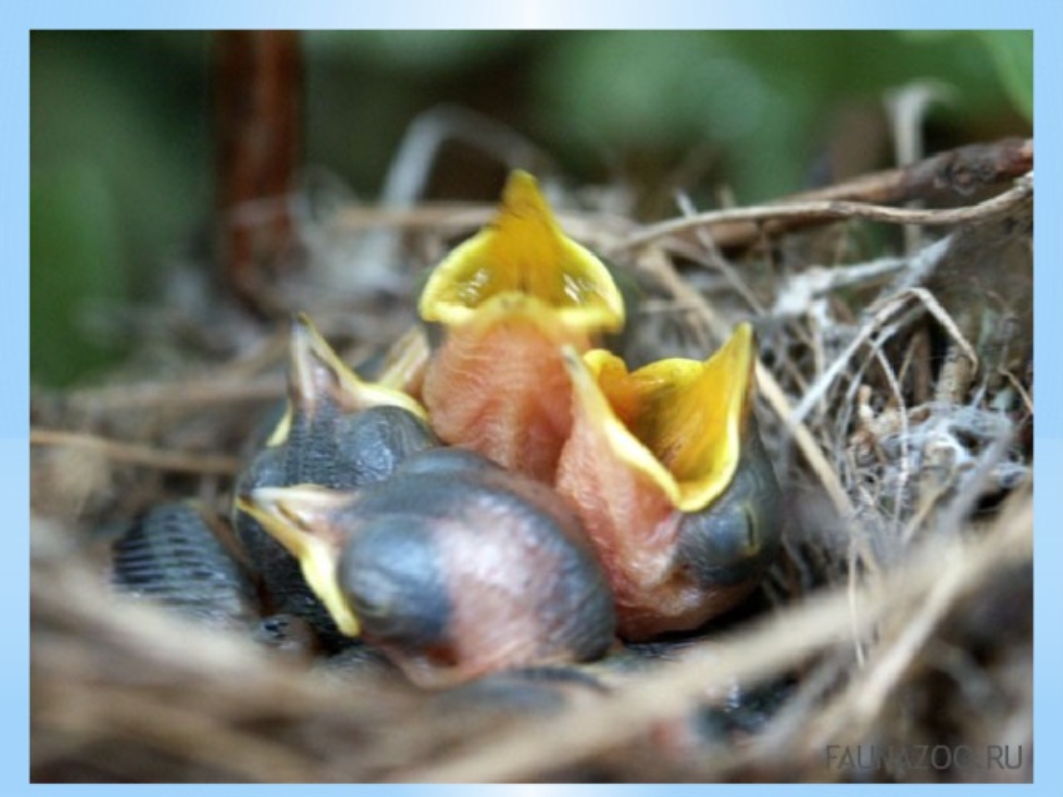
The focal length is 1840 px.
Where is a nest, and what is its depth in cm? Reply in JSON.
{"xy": [720, 698], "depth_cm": 16.3}
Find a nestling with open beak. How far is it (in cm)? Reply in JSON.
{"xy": [447, 565], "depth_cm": 15.7}
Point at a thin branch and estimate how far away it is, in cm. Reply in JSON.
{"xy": [829, 213], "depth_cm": 18.9}
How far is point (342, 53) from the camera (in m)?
0.28
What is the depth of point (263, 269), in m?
0.25
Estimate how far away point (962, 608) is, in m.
0.15
